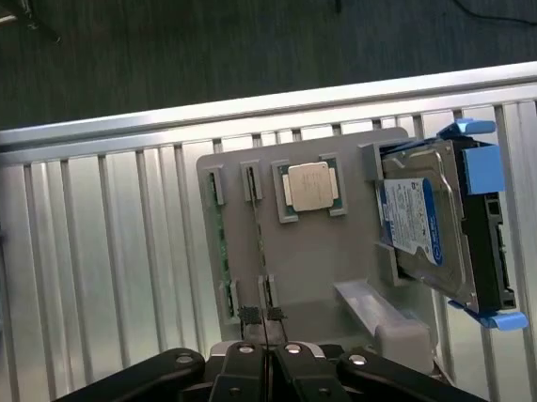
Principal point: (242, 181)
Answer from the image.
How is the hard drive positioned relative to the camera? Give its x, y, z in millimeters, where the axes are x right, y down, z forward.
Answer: 123, 3, 227
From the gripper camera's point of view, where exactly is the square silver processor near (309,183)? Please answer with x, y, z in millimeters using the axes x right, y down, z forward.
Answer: 63, 3, 347
